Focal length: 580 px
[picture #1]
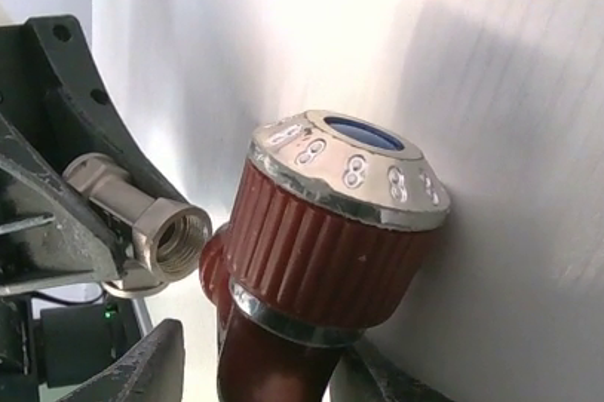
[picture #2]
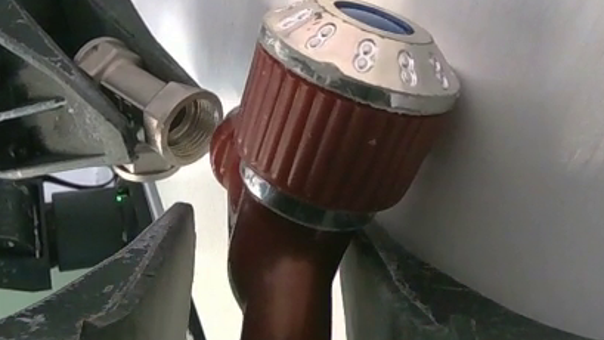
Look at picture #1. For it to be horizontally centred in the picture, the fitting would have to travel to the right.
